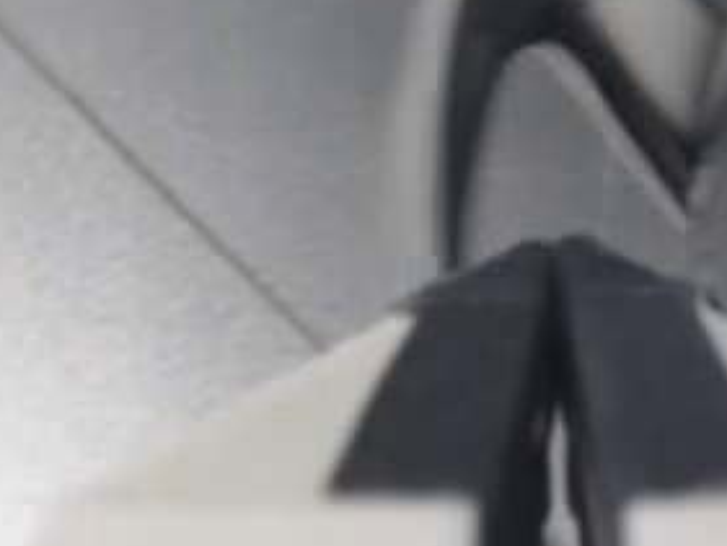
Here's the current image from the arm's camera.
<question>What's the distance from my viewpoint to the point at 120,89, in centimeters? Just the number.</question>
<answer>43.5</answer>
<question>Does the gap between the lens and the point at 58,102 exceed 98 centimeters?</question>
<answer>No.</answer>
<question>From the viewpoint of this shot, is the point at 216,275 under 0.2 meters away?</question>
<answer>No.</answer>
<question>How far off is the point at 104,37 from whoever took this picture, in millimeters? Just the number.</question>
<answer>432</answer>
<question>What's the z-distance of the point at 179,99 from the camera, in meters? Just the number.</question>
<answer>0.434</answer>
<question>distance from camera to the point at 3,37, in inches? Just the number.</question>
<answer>17.3</answer>
